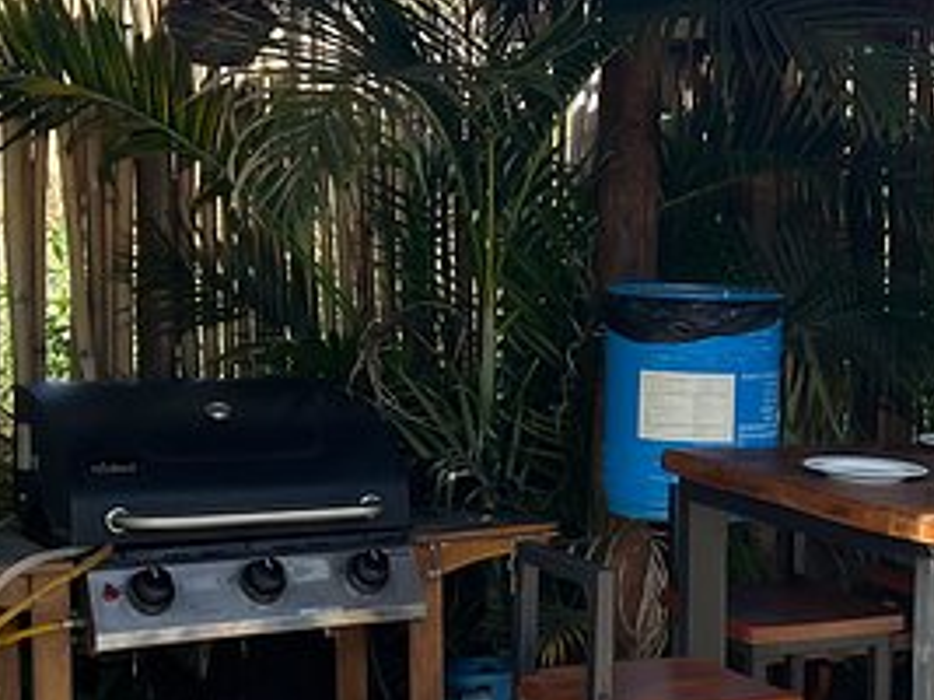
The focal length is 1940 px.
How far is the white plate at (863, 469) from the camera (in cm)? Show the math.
Endpoints: (800, 464), (927, 473)
Real size ≈ 22.5 cm
Apparent size = √((927 − 800)² + (473 − 464)²) = 127 px
Depth = focal length × real size / apparent size = 1940 × 22.5 / 127 = 343.7 cm
